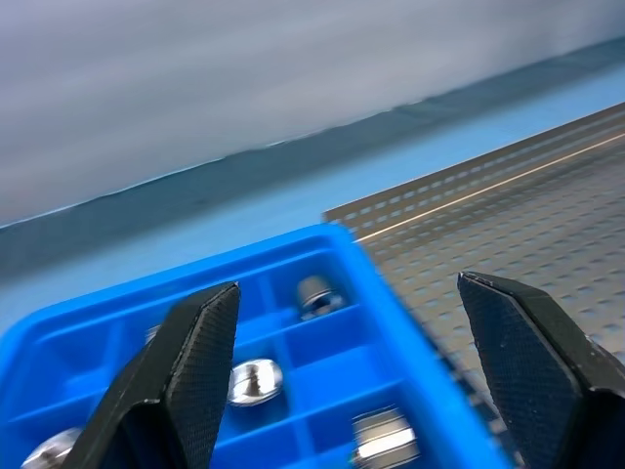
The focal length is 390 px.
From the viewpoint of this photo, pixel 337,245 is 272 mm away.
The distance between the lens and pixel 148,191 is 553 mm.
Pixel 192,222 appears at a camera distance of 460 mm.
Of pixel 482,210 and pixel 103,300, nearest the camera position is pixel 103,300.
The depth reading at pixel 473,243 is 370 mm.
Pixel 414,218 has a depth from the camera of 417 mm.
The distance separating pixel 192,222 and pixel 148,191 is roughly 141 mm.
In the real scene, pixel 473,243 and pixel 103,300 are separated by 316 mm, point to point.
